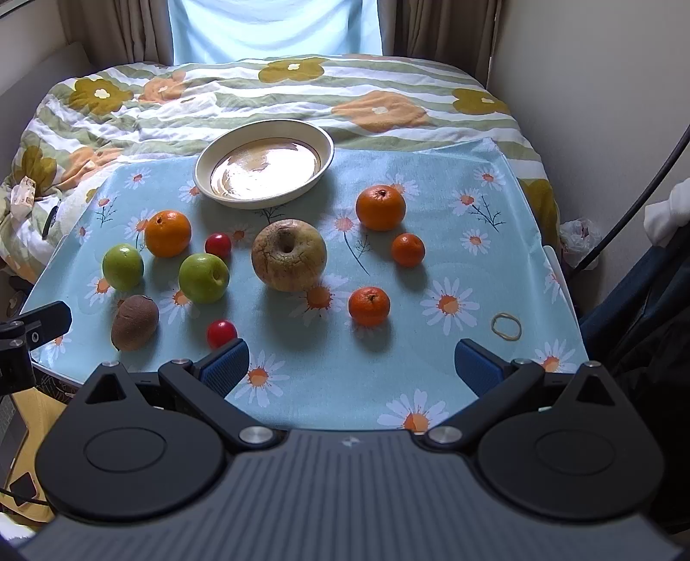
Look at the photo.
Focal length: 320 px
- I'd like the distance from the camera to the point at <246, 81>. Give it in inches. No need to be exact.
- Roughly 41 inches.
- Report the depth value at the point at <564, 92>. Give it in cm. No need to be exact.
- Roughly 77 centimeters.
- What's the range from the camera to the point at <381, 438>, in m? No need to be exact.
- Roughly 0.06 meters.
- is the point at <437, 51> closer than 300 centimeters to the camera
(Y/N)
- Y.
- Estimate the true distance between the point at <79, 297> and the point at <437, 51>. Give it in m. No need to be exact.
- Roughly 1.66 meters.
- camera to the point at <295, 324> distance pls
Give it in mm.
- Roughly 313 millimeters.
